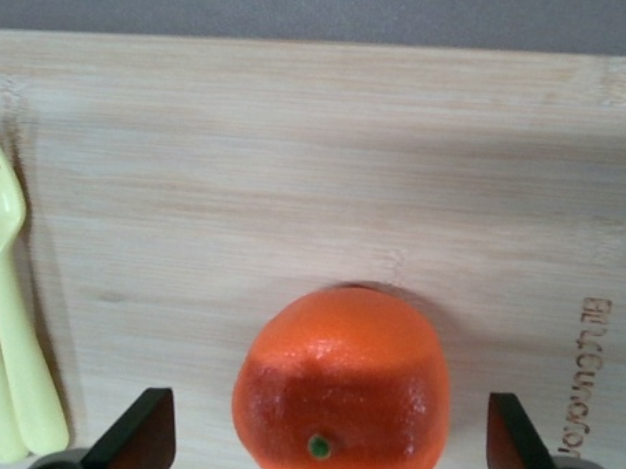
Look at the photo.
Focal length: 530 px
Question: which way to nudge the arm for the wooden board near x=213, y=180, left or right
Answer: left

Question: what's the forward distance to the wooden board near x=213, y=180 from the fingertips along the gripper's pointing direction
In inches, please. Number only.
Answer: 1.9

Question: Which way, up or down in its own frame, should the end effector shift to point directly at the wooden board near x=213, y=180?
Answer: up

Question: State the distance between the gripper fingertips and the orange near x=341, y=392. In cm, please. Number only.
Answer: 1.1

